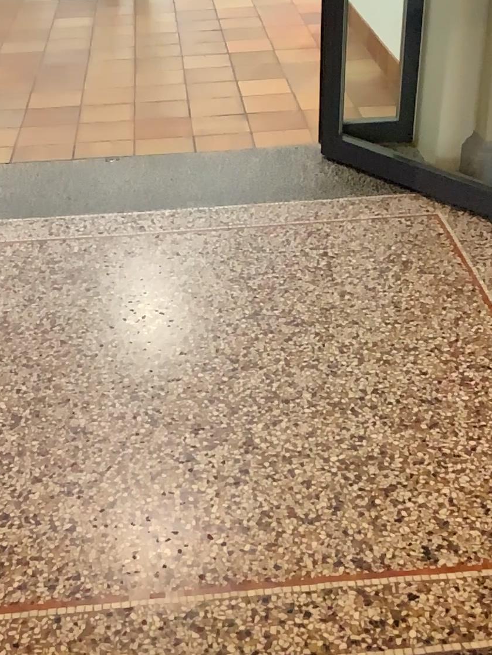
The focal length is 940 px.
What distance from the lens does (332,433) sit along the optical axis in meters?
2.28

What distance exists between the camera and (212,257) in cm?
308

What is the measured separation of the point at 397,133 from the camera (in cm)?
368

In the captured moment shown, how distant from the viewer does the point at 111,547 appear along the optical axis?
1.97m

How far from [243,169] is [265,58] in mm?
1417

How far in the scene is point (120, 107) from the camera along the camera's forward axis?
4.32 metres

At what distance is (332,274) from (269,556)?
1.22m

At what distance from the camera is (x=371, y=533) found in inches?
78.2

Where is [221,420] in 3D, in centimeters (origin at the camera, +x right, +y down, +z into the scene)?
(-6, 23, 233)

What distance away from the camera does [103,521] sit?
2.04 meters

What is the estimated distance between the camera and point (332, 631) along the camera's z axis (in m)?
1.77

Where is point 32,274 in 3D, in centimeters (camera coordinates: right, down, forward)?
(-69, -17, 301)

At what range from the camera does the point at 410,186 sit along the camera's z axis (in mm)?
3456

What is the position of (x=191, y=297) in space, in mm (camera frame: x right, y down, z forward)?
(-168, -94, 2859)

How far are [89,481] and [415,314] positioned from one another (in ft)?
3.65
